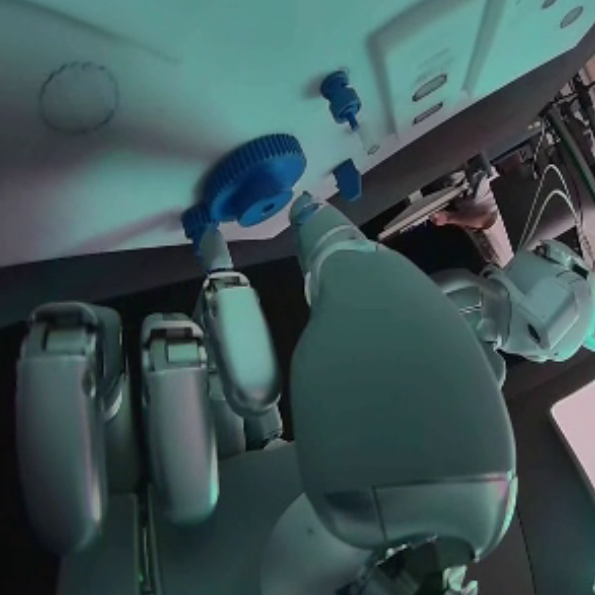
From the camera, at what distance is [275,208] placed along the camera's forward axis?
0.523 ft

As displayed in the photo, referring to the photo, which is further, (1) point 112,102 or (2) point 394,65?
(2) point 394,65

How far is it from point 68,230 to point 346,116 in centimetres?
13.6

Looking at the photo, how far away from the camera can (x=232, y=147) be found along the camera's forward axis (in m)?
0.12

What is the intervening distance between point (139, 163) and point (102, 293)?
0.572 ft

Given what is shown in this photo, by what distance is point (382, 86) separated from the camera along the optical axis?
12.3cm

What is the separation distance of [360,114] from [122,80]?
0.13m

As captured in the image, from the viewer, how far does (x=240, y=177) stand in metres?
0.13

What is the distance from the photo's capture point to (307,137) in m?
0.15

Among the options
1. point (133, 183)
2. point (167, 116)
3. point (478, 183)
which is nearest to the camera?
point (167, 116)

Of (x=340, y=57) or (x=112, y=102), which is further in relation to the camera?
(x=340, y=57)

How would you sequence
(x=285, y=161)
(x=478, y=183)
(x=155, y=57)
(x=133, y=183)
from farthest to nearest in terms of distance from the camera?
(x=478, y=183) → (x=285, y=161) → (x=133, y=183) → (x=155, y=57)

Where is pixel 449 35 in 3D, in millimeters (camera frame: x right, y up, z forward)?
(71, 96, 93)

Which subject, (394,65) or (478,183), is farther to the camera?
(478,183)

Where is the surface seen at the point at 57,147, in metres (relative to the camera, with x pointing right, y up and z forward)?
(-0.076, 0.038, 0.061)

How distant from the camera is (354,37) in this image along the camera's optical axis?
0.285 feet

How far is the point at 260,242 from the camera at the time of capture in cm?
35.7

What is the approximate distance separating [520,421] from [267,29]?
243.3 cm

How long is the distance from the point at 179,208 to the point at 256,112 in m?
0.07

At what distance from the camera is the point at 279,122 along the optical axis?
12.2cm

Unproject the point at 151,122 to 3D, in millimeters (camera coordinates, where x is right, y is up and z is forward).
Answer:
(-51, 49, 80)

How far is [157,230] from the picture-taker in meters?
0.15

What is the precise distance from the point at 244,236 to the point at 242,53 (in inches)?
7.66
